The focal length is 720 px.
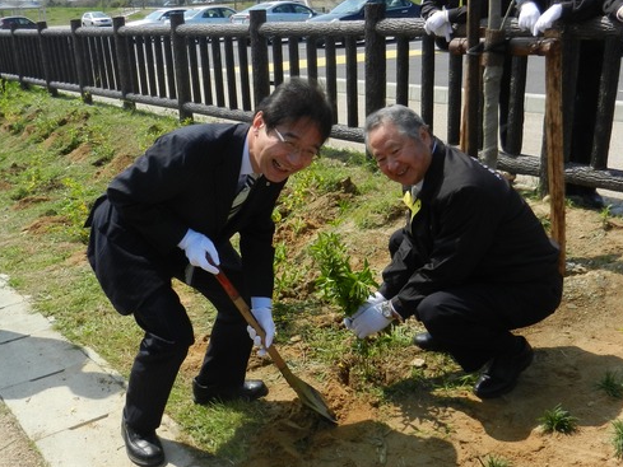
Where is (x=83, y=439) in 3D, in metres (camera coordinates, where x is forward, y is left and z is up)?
(3.12, 0.99, -0.90)

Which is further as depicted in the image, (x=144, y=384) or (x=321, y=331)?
(x=321, y=331)

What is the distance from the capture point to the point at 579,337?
3.44m

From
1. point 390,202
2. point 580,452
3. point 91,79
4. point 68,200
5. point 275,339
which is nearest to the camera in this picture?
point 580,452

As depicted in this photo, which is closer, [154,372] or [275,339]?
[154,372]

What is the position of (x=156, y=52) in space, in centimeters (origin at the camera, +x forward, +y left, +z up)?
(938, 200, 233)

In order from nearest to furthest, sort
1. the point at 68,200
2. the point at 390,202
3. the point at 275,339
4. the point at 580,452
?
the point at 580,452
the point at 275,339
the point at 390,202
the point at 68,200

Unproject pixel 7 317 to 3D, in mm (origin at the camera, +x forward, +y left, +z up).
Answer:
(4528, 1913, -528)

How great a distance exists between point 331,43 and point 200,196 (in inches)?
147

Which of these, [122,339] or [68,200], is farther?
[68,200]

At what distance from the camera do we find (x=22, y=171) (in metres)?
8.71

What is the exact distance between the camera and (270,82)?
758 centimetres

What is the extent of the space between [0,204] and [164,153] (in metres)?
5.37

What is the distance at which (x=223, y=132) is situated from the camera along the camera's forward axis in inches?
112

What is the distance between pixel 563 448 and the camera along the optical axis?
271cm

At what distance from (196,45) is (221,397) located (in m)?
6.29

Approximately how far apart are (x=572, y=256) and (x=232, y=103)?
4.90 meters

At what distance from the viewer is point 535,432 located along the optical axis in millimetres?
2837

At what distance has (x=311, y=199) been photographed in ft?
18.1

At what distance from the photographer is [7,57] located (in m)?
15.0

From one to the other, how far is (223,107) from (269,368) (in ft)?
16.6

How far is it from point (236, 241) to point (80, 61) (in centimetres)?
743

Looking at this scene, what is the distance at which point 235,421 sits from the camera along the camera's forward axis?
10.3 ft
